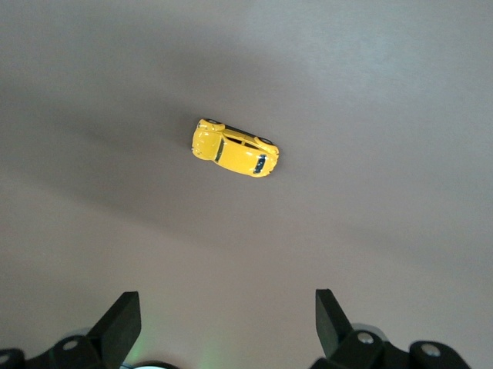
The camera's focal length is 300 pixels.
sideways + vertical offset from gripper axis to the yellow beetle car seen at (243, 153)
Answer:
Right 0.7 cm, up 7.6 cm.
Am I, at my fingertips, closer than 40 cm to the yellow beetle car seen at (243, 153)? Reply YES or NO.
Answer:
YES.
